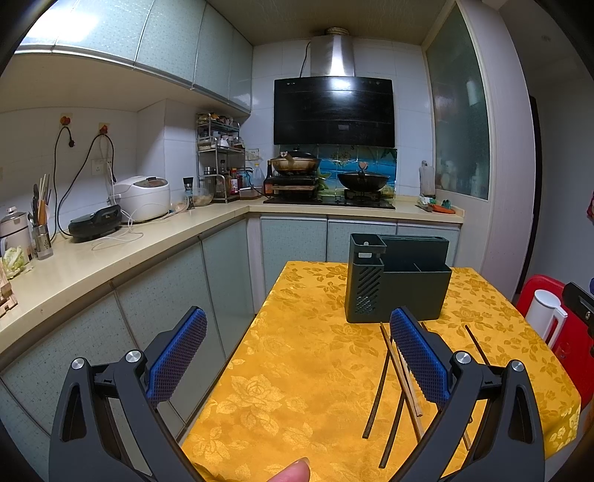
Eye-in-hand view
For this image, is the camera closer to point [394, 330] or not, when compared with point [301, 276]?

Yes.

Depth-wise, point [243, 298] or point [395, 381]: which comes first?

Point [395, 381].

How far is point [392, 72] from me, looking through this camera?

1251 millimetres.

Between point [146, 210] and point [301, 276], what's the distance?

765 millimetres.

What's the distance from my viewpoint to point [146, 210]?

860 millimetres.

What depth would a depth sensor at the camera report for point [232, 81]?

1214 millimetres.

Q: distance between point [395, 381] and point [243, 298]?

1095 millimetres.

